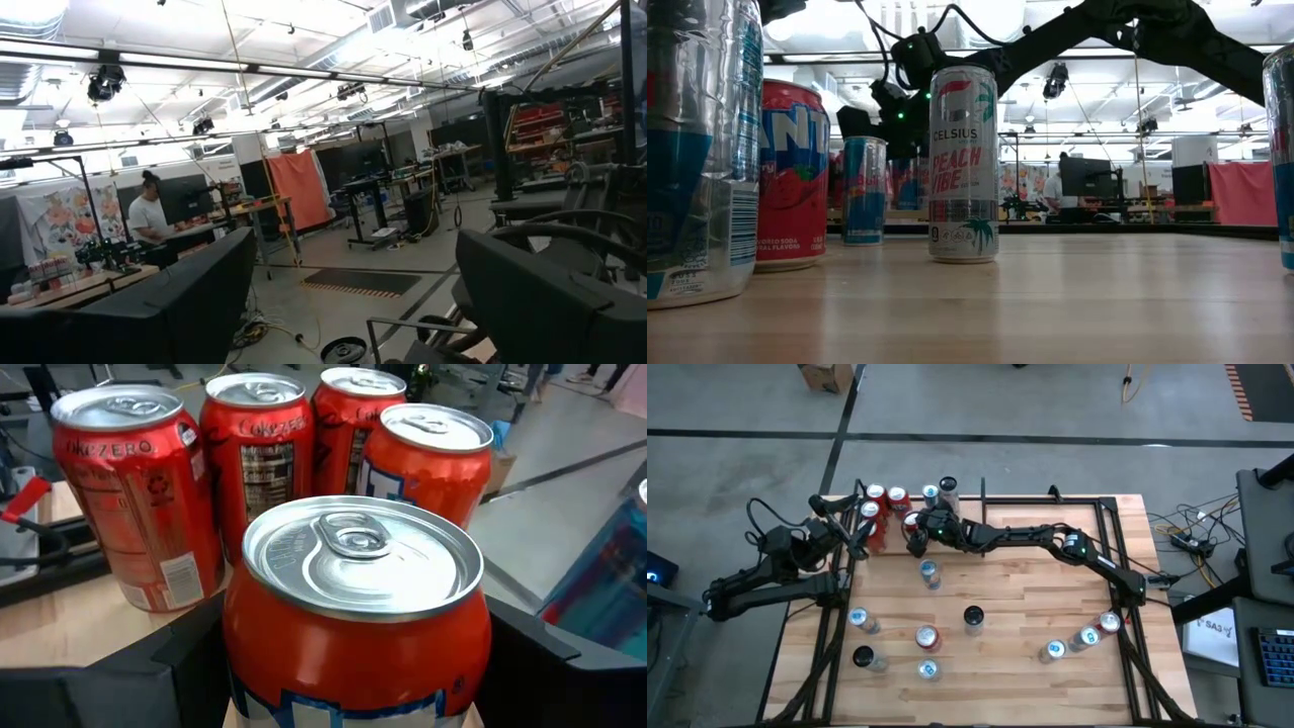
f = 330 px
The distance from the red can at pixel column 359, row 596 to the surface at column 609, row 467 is 124.2 inches.
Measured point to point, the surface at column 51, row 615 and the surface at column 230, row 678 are 10.1 inches apart.
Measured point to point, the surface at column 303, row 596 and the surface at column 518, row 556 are 70.4 inches apart.
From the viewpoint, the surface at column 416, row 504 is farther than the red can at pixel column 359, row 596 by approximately 3.5 inches.
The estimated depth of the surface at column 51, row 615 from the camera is 10.1 inches.
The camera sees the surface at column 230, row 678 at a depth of 3.3 inches.
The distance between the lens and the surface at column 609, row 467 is 92.9 inches.
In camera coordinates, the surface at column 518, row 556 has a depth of 61.9 inches.
